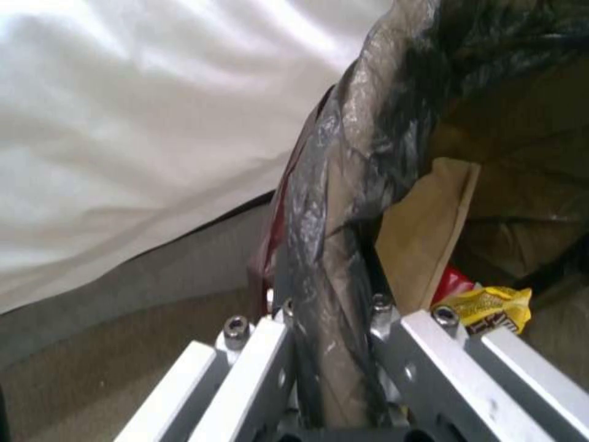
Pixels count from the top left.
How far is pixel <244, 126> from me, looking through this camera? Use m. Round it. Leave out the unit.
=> 0.28
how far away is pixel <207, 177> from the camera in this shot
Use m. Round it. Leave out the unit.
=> 0.30
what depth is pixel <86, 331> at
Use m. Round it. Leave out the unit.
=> 0.51
